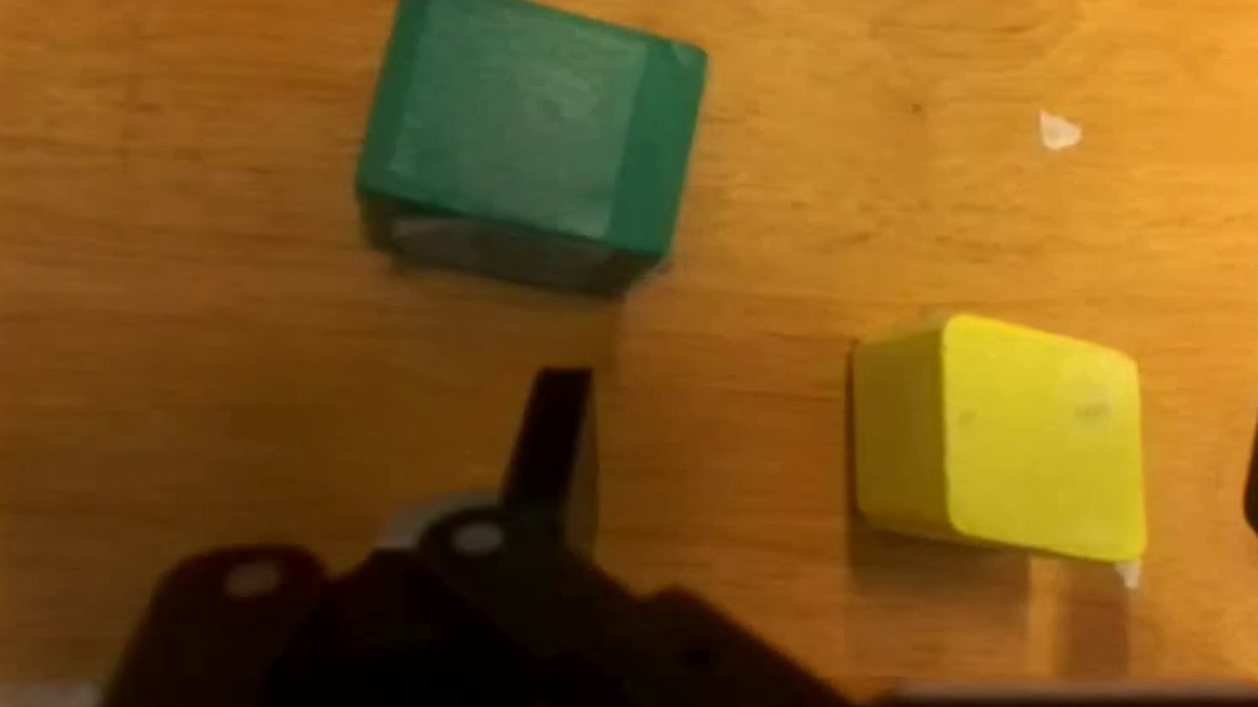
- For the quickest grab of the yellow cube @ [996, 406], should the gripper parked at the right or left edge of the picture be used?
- right
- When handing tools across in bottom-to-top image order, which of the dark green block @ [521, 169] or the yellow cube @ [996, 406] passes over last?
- the dark green block
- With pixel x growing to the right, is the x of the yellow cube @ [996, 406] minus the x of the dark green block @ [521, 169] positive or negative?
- positive
